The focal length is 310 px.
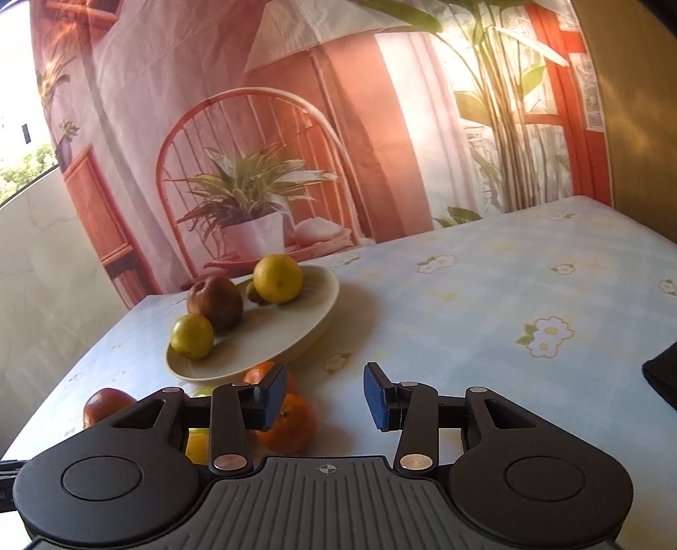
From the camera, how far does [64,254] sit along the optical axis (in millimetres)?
783

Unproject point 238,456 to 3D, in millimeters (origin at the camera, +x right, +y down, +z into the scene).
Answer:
(-19, 34, 60)

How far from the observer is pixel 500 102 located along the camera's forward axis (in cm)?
37.6

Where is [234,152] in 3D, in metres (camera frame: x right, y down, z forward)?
(-0.162, -0.257, 0.508)

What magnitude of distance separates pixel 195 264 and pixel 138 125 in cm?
34.2

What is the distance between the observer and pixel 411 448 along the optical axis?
6.3 cm

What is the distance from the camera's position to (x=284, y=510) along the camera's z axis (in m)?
0.045

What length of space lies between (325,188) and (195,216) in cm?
28.0

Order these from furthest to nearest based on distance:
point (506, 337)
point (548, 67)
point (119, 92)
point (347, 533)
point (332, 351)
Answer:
point (119, 92), point (548, 67), point (332, 351), point (506, 337), point (347, 533)

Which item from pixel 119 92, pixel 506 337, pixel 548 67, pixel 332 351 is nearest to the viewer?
pixel 506 337

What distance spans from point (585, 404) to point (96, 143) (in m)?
0.894

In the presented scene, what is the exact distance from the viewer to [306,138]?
47.6cm

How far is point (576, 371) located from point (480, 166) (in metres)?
0.410

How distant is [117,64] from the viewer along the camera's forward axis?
16.78 inches

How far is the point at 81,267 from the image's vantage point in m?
0.834

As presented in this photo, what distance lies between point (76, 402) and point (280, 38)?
633 millimetres

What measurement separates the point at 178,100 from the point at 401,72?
1.318ft

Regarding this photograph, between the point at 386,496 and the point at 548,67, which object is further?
the point at 548,67

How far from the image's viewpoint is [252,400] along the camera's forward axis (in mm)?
98

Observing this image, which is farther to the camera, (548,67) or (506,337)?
(548,67)

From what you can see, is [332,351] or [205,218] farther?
[205,218]

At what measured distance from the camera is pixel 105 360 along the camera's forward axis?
406 mm

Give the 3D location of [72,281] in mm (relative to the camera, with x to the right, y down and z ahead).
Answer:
(-854, -47, 819)
